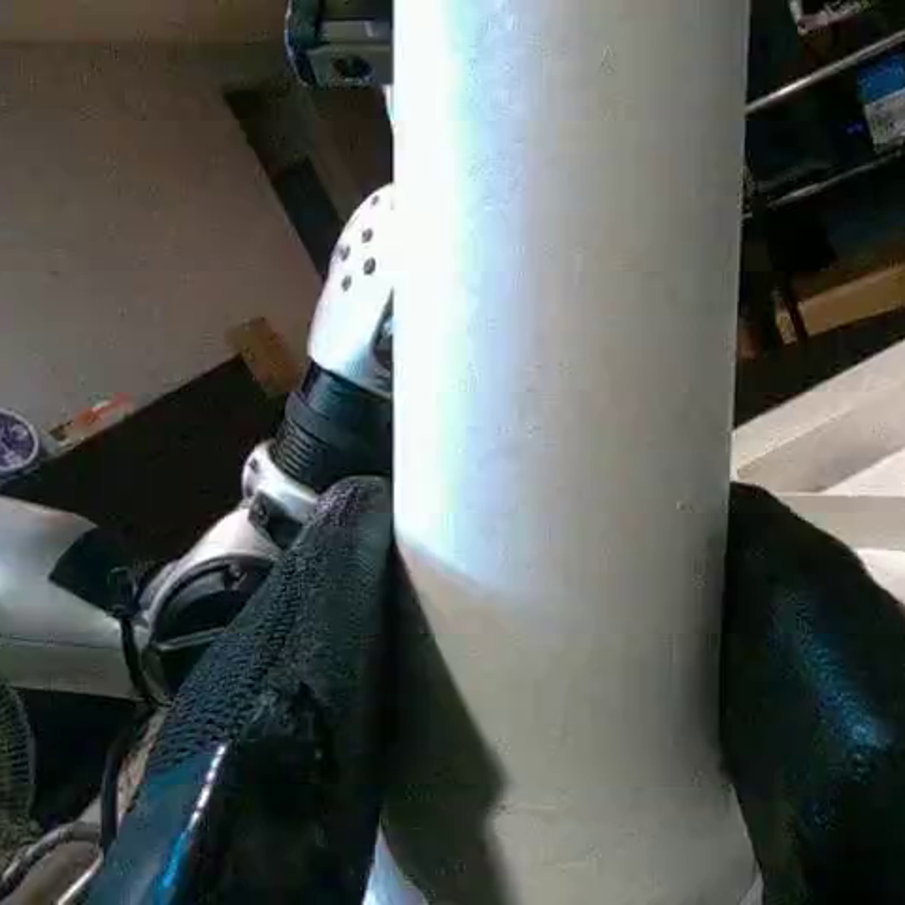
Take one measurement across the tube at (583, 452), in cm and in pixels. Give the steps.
True span ≈ 3.8 cm
Edge pixels: (396, 452), (726, 452)
Apparent span = 726 − 396 = 330 px
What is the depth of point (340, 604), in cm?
7.7
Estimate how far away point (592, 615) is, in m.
0.079
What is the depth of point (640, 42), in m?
0.074
